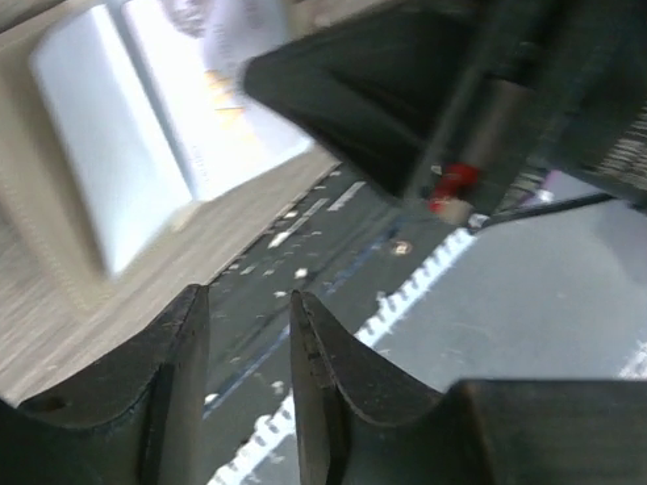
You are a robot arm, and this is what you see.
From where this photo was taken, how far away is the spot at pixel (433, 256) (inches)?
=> Approximately 15.3 in.
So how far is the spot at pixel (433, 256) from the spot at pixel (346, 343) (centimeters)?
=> Approximately 29.6 cm.
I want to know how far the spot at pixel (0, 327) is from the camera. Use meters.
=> Approximately 0.226 m.
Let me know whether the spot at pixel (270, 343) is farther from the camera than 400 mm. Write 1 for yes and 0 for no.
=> 0
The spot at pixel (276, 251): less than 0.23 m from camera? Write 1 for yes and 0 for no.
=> 0
